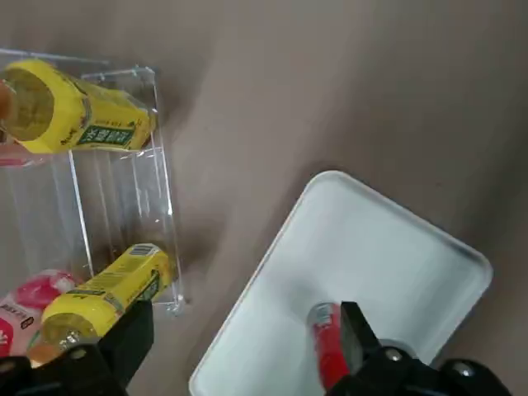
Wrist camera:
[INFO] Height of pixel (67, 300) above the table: 165 millimeters
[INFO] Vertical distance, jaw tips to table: 264 millimeters
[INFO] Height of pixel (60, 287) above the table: 108 millimeters
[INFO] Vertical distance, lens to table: 410 millimeters
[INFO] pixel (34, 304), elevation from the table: 141 millimeters
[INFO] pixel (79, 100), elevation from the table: 161 millimeters
